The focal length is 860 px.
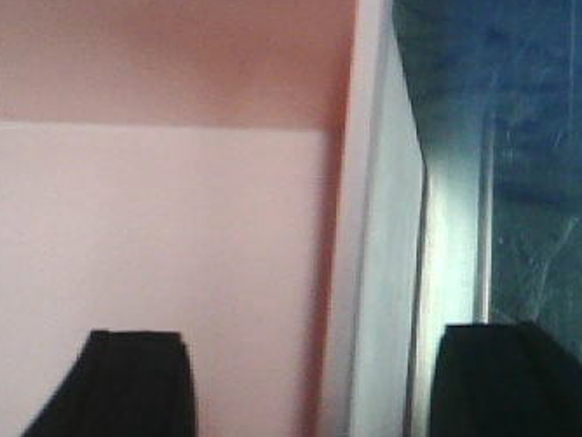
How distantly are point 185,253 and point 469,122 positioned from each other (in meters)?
0.084

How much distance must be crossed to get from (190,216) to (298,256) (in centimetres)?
3.3

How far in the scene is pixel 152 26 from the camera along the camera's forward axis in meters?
0.187

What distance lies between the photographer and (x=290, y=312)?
0.738ft

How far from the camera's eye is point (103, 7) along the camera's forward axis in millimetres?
183

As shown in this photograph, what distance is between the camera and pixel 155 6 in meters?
0.178

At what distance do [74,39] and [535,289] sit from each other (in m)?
0.126

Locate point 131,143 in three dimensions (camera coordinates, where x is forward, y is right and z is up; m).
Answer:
(0.250, -0.046, 0.022)

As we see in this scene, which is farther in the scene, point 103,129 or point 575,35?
point 103,129

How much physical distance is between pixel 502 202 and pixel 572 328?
3.5cm

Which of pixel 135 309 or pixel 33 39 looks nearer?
pixel 33 39

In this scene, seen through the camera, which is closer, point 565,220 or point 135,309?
point 565,220

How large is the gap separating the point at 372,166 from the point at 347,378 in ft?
0.097

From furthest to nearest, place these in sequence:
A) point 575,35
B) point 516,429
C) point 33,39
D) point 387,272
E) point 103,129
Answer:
point 103,129 → point 575,35 → point 33,39 → point 387,272 → point 516,429

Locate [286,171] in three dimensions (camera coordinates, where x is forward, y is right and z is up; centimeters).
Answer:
(23.4, -0.1, 1.3)

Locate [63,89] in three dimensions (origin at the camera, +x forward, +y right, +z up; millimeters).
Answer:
(231, -61, 35)

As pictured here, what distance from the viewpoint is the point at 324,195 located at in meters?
0.229

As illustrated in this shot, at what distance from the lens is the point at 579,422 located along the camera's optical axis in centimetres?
9.7

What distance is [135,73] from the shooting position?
0.214m

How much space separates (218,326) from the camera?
0.230m

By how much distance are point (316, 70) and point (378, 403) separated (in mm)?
81

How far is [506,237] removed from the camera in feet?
0.718

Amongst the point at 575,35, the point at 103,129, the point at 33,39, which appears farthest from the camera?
the point at 103,129
